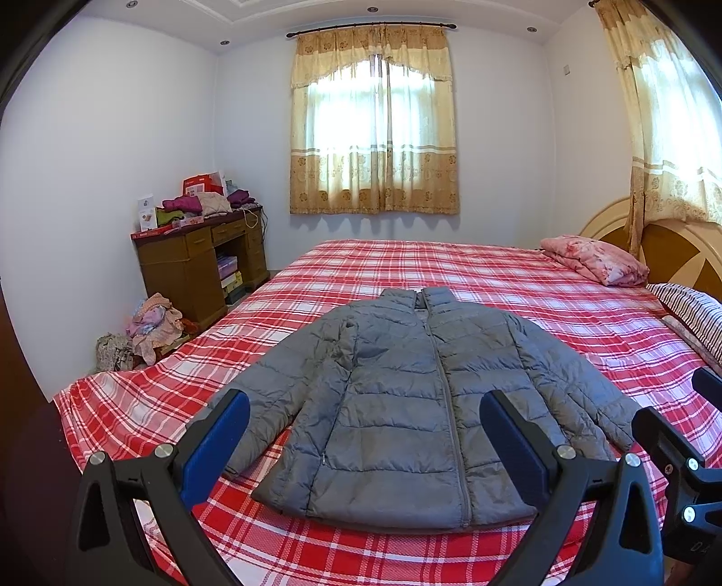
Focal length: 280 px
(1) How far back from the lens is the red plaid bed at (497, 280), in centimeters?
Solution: 101.1cm
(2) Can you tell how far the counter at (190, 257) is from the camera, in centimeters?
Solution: 160.7cm
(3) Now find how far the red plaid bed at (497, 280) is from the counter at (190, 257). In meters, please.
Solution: 1.826m
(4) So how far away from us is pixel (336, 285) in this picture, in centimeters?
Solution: 98.2cm
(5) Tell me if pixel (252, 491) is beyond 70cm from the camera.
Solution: No
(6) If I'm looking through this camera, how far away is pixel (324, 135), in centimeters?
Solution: 218.2cm
